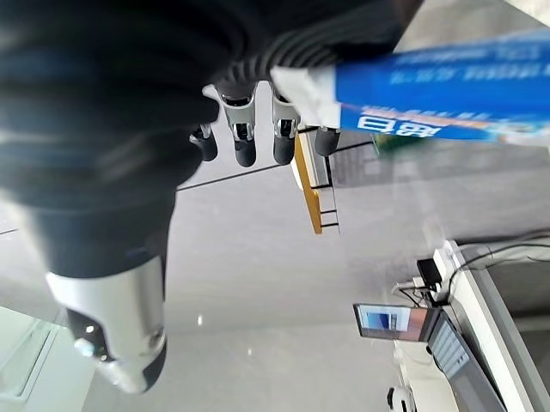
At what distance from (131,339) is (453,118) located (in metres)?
0.138

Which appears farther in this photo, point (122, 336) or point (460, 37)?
point (460, 37)

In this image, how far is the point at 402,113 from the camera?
4.11 inches

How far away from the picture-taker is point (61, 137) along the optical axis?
0.158 feet

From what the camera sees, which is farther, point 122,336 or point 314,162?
point 314,162

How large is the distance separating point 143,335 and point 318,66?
0.113 meters

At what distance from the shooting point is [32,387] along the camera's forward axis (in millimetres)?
1465

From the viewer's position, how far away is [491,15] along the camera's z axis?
334mm

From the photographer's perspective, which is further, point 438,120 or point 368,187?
point 368,187

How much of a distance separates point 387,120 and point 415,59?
0.025 meters

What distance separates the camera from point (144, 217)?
0.213ft

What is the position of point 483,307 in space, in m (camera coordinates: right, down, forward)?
(0.533, 0.212, 0.647)

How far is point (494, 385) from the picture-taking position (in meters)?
0.610

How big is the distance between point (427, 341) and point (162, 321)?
105.8 centimetres

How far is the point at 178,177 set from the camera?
68mm

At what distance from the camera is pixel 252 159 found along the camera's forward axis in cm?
18.8

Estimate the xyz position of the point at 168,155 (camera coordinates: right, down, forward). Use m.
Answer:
(-0.021, -0.015, 0.062)

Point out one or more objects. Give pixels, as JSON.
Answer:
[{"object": "tube", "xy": [438, 95]}]
